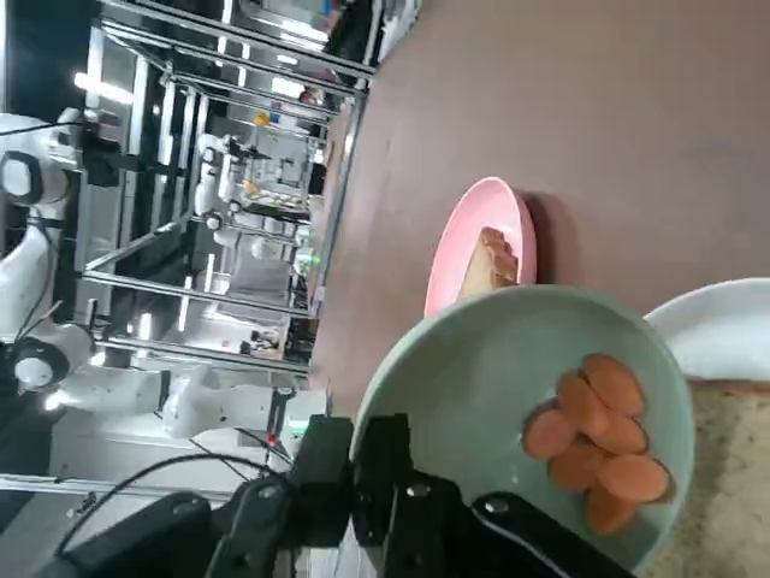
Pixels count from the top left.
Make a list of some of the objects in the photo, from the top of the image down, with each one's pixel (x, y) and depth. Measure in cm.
1. pink plate: [490, 201]; 42.3 cm
2. bread slice: [492, 265]; 35.1 cm
3. white plate: [721, 330]; 18.8 cm

